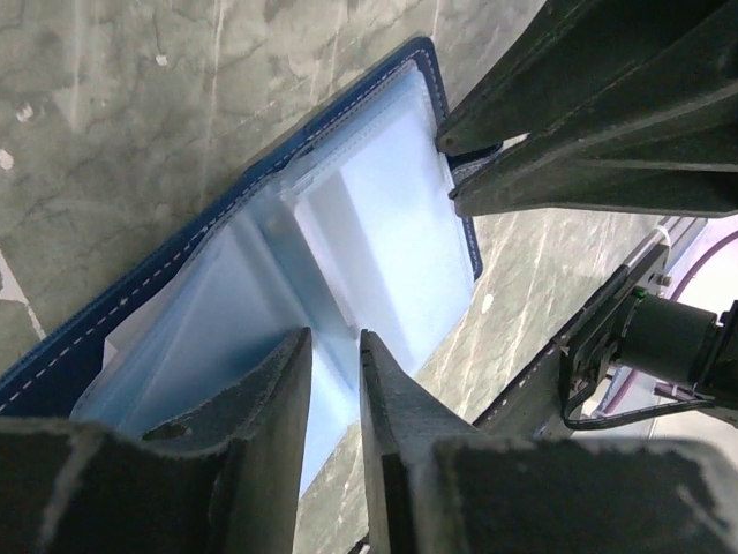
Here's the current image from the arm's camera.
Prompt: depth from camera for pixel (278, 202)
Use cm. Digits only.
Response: 12.5

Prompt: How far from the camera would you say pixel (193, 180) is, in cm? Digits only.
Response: 11.6

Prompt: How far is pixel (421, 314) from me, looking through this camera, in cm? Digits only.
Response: 17.9

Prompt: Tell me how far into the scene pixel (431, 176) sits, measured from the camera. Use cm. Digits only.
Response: 16.5

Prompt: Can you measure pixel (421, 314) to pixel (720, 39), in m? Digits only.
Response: 0.113

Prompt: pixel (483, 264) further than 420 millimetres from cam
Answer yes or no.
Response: No

